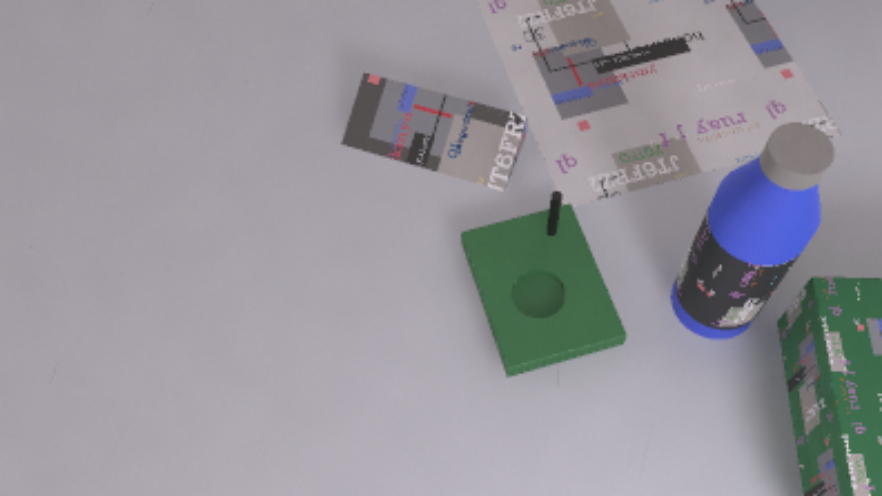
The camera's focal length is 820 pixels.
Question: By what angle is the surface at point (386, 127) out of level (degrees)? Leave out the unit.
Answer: 26

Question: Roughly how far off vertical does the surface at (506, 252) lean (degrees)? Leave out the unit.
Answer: 90

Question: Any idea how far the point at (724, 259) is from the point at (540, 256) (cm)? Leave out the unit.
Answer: 12.7

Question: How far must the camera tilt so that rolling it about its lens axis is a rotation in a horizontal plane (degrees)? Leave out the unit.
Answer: 30

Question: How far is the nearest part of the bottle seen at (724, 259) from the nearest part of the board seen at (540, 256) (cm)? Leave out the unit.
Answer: 3.9

